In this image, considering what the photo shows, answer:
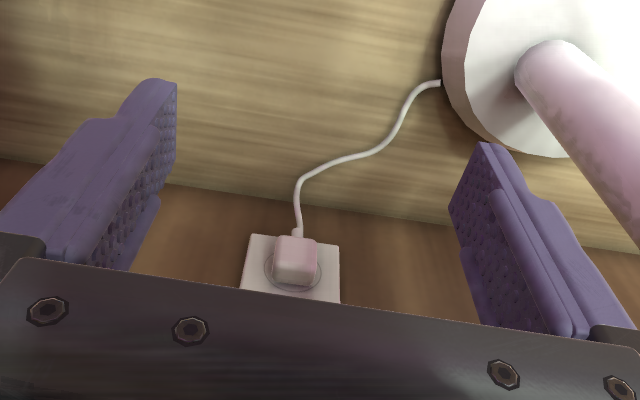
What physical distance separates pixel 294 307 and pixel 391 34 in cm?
36.3

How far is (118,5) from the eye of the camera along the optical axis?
380 millimetres

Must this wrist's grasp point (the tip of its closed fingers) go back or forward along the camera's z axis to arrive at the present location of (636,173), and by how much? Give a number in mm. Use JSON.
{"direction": "forward", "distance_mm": 66}

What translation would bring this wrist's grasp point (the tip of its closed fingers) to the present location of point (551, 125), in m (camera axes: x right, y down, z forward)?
(0.148, -0.032, 0.147)

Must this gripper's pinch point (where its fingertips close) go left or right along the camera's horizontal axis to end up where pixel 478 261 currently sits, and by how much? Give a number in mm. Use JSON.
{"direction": "right", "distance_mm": 45}

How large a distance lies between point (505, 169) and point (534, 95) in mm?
219

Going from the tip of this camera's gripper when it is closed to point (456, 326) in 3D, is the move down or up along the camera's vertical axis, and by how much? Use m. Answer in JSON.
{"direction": "down", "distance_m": 0.036}

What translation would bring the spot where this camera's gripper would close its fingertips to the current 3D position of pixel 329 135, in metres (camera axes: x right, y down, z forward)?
(0.008, -0.046, 0.295)

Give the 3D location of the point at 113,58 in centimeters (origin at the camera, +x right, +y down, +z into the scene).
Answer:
(-18.1, -12.4, 40.6)

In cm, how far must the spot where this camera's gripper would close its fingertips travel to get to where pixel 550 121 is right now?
21.1

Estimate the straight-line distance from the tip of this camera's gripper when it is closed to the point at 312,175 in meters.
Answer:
0.315

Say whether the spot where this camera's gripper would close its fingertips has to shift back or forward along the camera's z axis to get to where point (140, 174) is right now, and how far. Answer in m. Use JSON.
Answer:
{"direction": "back", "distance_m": 0.035}

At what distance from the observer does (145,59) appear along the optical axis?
1.333ft

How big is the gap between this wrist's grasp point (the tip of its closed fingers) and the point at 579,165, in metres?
0.186

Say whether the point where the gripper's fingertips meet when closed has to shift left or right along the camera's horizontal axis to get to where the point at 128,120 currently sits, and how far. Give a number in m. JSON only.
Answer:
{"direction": "left", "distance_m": 0.049}

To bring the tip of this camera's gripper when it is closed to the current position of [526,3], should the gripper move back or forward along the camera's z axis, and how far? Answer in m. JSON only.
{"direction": "forward", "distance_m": 0.180}

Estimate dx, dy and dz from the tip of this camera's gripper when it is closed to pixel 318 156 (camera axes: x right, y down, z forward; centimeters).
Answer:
(-0.3, -2.7, 30.9)

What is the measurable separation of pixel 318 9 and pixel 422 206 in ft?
0.751

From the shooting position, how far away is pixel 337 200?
0.494m

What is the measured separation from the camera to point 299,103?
42.8 cm
